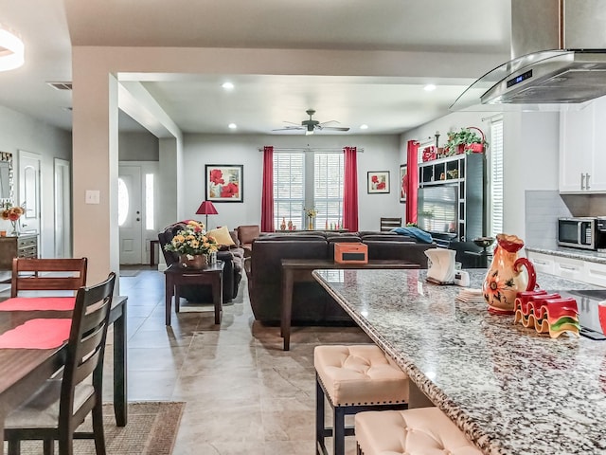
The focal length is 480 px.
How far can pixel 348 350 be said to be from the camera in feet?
6.52

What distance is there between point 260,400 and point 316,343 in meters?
1.26

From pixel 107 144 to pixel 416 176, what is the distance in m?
6.21

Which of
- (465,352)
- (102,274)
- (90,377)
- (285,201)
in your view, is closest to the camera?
(465,352)

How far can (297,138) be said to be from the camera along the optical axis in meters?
10.1

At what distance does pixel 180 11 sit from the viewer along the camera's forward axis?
3471 mm

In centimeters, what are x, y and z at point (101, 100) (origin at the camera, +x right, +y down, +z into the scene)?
(-172, -109, 407)

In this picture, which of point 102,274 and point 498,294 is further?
point 102,274

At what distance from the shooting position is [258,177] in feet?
33.1

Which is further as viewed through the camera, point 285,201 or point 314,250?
point 285,201

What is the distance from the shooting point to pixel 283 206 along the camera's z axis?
33.3 ft

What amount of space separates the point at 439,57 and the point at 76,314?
12.4 ft

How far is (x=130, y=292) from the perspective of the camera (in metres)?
6.66

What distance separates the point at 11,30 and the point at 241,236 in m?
6.57

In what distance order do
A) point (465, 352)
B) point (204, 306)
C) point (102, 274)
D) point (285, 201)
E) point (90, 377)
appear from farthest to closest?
point (285, 201)
point (204, 306)
point (102, 274)
point (90, 377)
point (465, 352)

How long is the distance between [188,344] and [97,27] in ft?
8.86

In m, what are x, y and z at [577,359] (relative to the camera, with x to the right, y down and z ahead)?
(0.67, 0.32, 1.16)

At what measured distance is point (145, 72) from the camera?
414 cm

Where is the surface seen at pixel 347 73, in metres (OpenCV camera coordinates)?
(0.40, -1.37, 4.25)

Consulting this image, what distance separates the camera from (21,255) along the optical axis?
22.2 feet

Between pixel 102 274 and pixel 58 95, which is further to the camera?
pixel 58 95

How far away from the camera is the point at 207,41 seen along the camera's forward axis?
13.1 ft

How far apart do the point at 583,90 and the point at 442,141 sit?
617 cm
